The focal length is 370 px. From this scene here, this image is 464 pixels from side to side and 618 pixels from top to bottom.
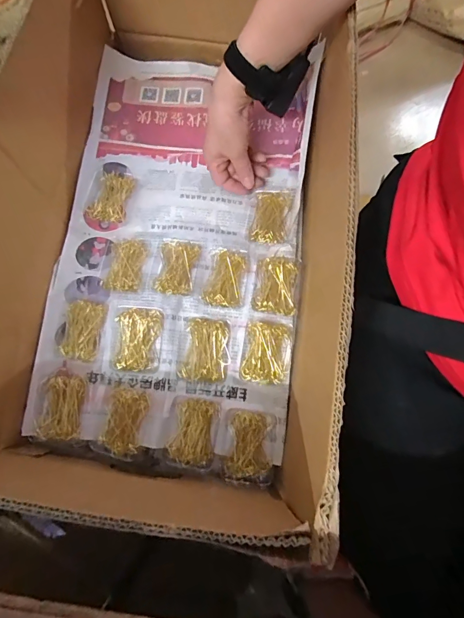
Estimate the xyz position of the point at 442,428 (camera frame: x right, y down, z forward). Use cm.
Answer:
(19.6, 10.8, 36.2)

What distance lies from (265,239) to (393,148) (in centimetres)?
97.4

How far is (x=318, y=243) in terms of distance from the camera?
0.456 meters

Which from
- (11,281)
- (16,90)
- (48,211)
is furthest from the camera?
(48,211)

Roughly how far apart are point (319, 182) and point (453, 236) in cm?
23.5

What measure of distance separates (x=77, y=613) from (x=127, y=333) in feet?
0.937

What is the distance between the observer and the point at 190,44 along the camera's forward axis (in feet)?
1.759

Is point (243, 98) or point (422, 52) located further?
point (422, 52)

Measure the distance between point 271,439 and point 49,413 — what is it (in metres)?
0.260

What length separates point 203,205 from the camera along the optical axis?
51.1 cm

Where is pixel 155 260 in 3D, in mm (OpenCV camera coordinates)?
(-102, -67, 489)

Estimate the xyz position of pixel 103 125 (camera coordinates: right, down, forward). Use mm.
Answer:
(-192, -276, 531)

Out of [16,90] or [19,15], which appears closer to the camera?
[16,90]

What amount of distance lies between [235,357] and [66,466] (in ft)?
0.730

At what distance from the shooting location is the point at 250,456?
0.434m

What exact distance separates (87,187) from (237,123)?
23.1 cm

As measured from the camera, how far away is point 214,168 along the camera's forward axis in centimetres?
47.7

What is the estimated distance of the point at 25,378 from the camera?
1.451ft

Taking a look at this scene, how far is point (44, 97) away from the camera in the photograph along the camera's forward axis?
0.410 m

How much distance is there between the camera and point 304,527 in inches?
10.48

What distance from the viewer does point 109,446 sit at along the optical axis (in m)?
0.437

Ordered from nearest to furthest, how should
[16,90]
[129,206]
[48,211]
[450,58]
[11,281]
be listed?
[16,90], [11,281], [48,211], [129,206], [450,58]

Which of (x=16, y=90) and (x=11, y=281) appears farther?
(x=11, y=281)
